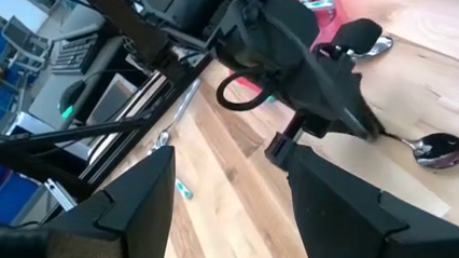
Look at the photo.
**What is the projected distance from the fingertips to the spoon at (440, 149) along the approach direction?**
19.7cm or so.

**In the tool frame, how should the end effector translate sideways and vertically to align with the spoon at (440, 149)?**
It's 21.8cm to the right and 10.1cm down in the gripper's frame.

